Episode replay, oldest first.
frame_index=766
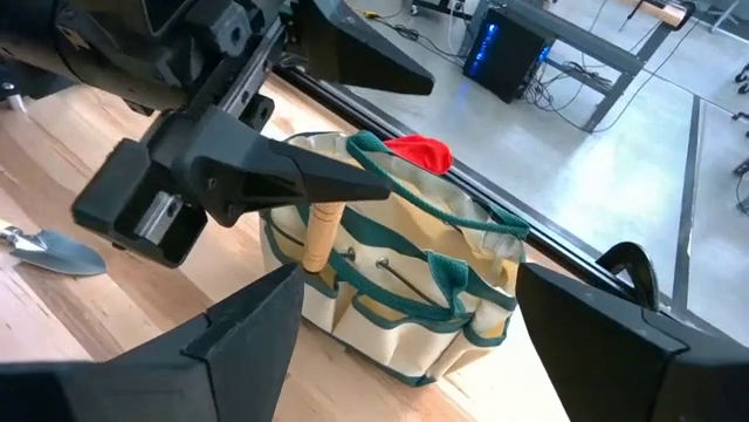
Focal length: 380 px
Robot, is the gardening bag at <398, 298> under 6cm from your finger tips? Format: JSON {"estimate": false}
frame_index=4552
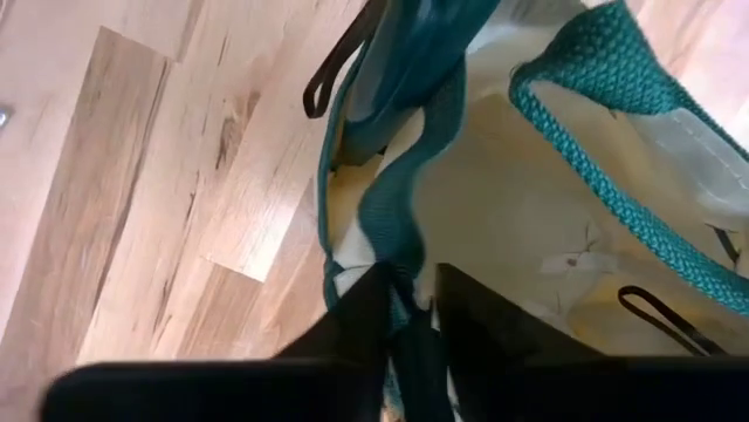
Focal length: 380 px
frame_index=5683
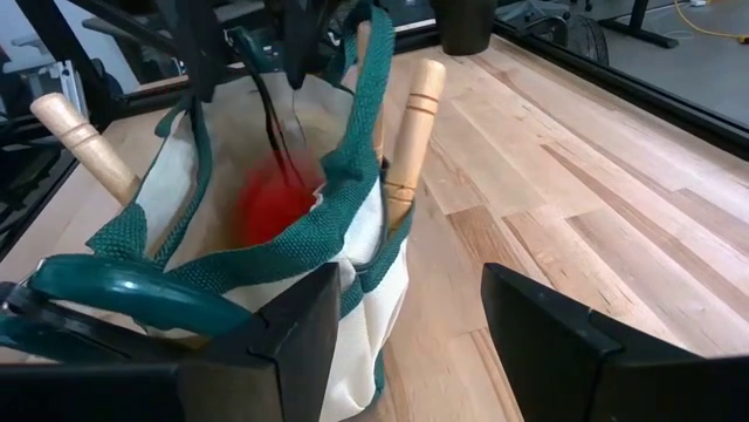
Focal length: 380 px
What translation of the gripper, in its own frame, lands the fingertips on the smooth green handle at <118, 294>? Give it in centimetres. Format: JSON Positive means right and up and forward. {"right_cm": -8.7, "up_cm": -0.5, "forward_cm": -0.2}
